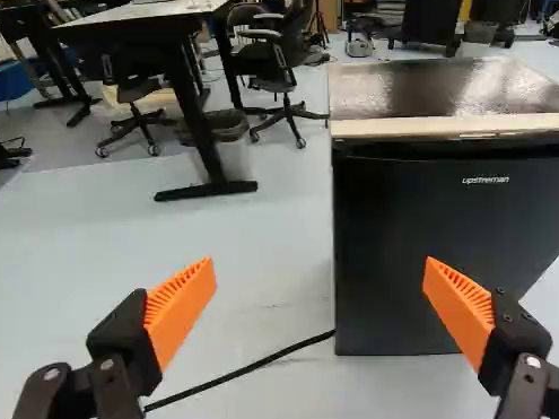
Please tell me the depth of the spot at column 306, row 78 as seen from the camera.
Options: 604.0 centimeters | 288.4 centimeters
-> 288.4 centimeters
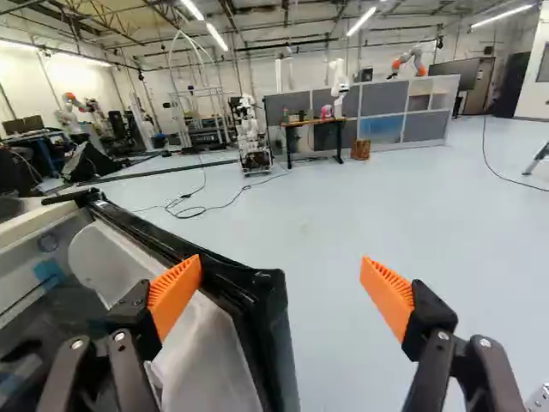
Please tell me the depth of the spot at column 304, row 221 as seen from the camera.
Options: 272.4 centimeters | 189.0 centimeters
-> 189.0 centimeters
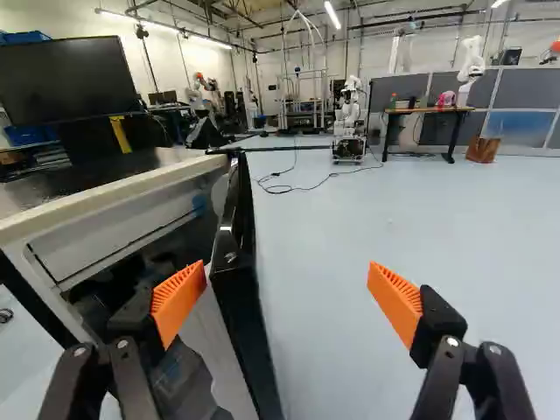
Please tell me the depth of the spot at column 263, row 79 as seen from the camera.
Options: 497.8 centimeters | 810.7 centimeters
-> 810.7 centimeters
